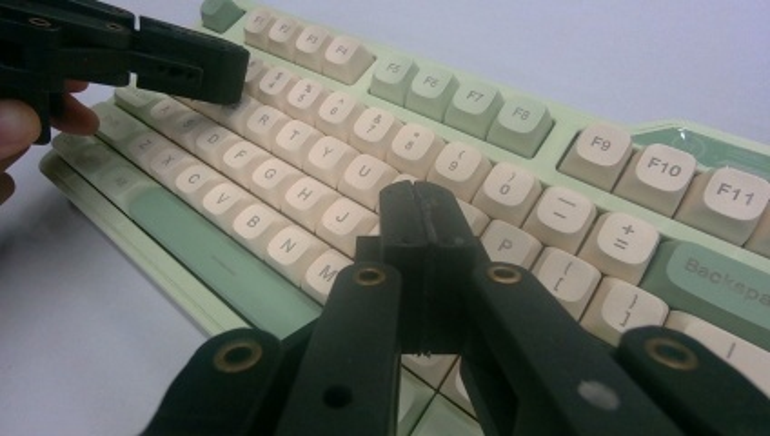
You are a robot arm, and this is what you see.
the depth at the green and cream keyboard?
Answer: 14.7 cm
